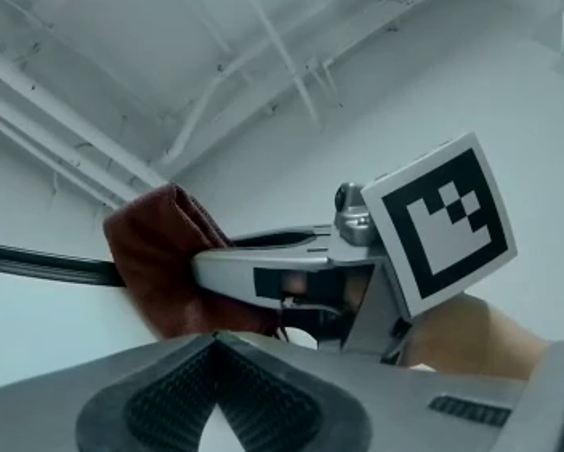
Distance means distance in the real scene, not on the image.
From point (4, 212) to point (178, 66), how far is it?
158.1cm

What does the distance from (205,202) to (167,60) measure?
3.949 ft

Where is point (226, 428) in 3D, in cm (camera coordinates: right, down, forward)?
(-3.2, 15.7, 15.5)

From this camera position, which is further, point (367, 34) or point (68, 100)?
point (367, 34)

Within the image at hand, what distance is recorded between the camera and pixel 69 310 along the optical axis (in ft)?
0.401

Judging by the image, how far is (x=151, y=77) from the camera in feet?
4.936

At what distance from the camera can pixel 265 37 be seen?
5.046ft

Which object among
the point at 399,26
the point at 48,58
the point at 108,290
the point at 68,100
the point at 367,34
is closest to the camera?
the point at 108,290

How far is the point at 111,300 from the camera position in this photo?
0.494 feet

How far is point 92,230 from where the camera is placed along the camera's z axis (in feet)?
3.774

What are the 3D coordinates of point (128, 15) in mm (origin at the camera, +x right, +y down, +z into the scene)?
(-949, -1486, 1105)

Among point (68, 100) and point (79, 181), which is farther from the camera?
point (68, 100)

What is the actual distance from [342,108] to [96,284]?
1993mm

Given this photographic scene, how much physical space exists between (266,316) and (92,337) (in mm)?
124

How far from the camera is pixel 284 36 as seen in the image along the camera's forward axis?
65.67 inches

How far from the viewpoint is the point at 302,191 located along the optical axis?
164.1 cm

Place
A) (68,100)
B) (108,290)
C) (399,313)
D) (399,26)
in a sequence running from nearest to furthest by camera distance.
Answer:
1. (399,313)
2. (108,290)
3. (68,100)
4. (399,26)

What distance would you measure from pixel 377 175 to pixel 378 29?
1606 millimetres

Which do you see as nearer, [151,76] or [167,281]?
[167,281]

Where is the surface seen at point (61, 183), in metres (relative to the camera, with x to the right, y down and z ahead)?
(-1.292, -0.254, 1.044)

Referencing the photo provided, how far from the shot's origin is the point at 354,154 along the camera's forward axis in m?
1.591

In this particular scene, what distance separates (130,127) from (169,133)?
358 millimetres

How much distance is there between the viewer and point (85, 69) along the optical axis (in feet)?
3.937
